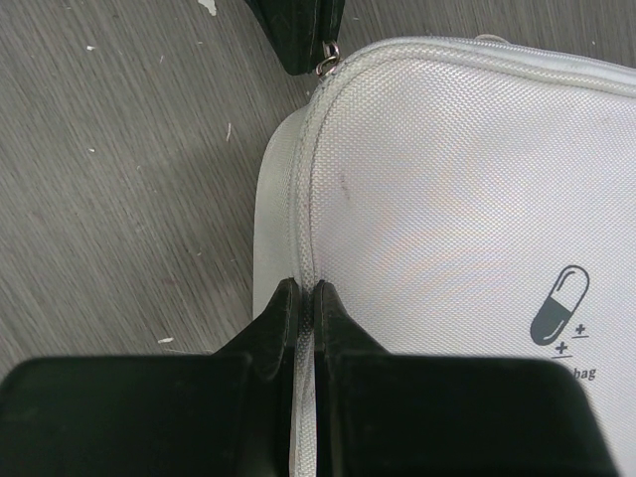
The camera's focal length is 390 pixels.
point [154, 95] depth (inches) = 8
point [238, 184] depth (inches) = 9
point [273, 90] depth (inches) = 9
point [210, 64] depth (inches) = 8
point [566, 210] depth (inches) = 7
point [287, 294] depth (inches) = 5
